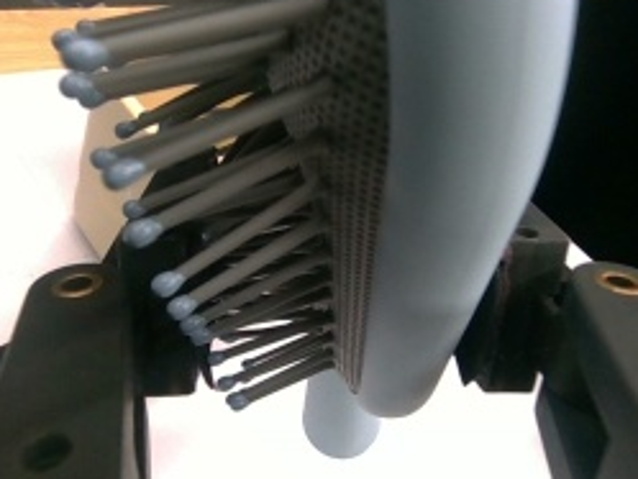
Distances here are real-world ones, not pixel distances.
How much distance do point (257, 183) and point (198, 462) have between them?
22.1cm

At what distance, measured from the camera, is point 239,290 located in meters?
0.084

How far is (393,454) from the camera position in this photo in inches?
12.06

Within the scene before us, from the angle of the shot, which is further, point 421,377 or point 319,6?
point 421,377

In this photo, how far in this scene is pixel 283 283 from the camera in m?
0.085

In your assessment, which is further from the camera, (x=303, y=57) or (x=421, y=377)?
(x=421, y=377)

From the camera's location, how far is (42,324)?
70 mm

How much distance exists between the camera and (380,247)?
0.220 ft

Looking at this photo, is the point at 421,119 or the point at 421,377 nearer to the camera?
the point at 421,119

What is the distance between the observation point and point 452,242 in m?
0.062

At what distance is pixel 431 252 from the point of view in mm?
64

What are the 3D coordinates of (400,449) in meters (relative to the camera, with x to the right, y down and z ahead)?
(0.045, 0.116, 0.311)

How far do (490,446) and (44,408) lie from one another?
0.329m

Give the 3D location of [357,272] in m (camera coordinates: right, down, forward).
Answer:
(0.005, 0.004, 0.074)

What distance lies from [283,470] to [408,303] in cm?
22.8

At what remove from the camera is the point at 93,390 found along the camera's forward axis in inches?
2.36
